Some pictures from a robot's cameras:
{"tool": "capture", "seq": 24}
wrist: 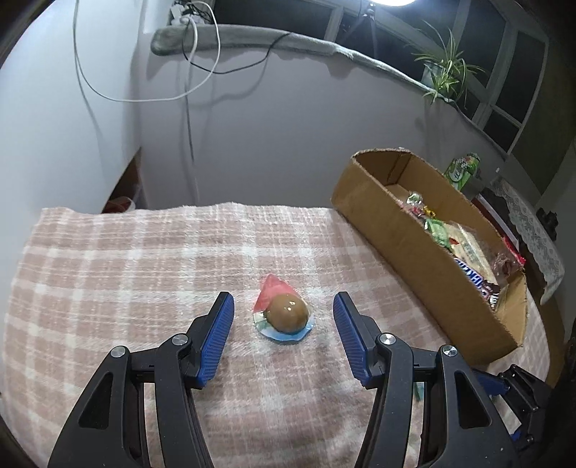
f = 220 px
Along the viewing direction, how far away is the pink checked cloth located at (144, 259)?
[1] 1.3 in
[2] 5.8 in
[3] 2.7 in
[2] 5.8 in

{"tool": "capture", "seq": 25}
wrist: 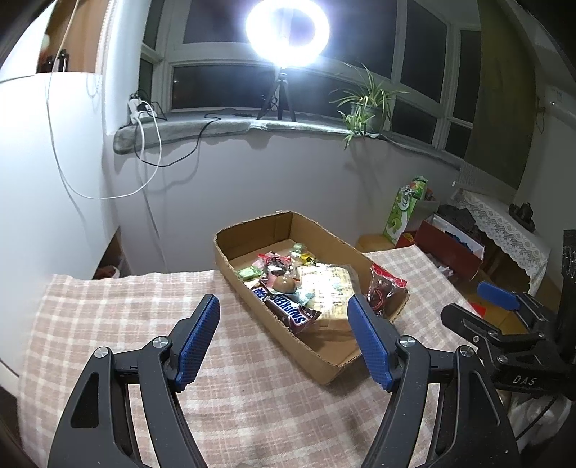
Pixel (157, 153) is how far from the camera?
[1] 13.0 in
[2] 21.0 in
[2] 21.0 in

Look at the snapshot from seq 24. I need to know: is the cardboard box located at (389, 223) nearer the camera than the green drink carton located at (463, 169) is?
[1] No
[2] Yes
[2] Yes

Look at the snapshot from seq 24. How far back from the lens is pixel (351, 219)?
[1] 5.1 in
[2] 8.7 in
[2] 8.7 in

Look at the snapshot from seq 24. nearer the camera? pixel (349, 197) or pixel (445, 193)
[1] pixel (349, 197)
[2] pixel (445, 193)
[1] pixel (349, 197)

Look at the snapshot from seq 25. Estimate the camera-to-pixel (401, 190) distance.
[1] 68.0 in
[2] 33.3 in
[2] 33.3 in

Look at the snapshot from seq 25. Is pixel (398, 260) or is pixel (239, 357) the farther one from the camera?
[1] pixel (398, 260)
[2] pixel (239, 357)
[1] pixel (398, 260)

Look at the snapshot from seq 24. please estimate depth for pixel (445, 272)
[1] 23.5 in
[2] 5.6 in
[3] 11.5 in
[2] 5.6 in

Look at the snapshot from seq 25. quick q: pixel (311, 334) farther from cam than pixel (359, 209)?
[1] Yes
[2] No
[2] No

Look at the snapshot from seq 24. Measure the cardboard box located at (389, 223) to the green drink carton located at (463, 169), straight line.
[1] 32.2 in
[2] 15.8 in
[1] 32.2 in

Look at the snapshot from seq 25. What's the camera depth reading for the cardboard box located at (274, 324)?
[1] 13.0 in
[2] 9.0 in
[2] 9.0 in

